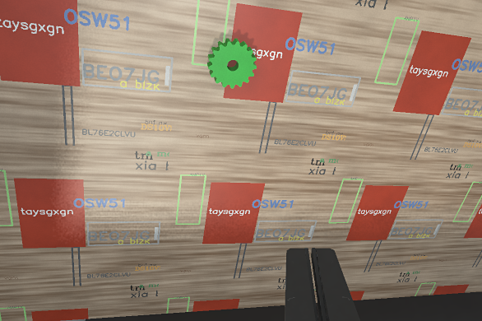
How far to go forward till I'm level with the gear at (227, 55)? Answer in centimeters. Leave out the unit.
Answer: 21.6
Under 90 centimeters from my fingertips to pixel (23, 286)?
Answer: yes
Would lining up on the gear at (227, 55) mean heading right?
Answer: no
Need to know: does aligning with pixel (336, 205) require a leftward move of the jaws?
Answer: no
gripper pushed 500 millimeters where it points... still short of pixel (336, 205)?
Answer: no
